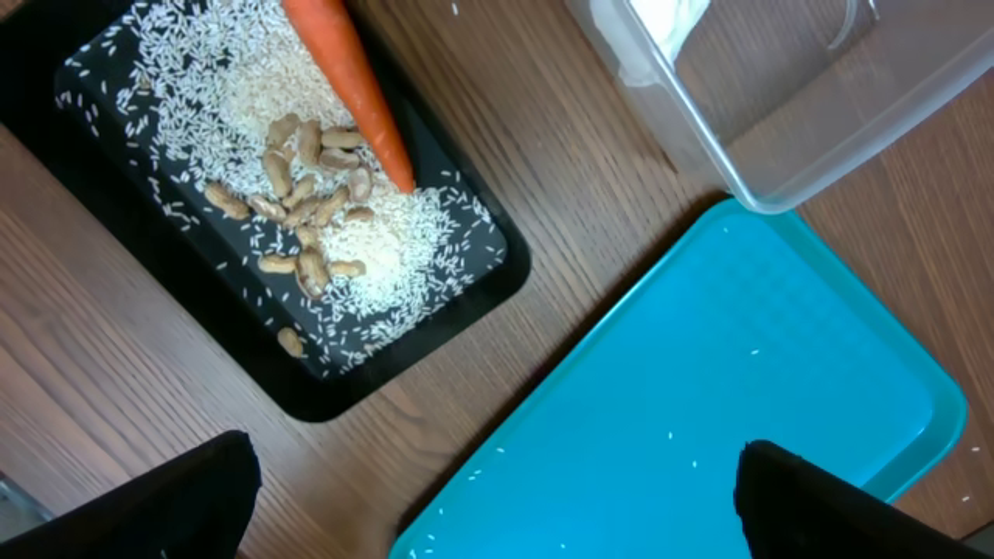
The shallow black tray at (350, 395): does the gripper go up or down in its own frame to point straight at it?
down
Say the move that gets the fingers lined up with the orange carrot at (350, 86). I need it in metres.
left 0.084 m, up 0.046 m
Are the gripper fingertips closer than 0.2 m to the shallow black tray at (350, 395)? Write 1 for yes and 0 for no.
0
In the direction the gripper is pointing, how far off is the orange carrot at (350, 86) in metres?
0.234 m
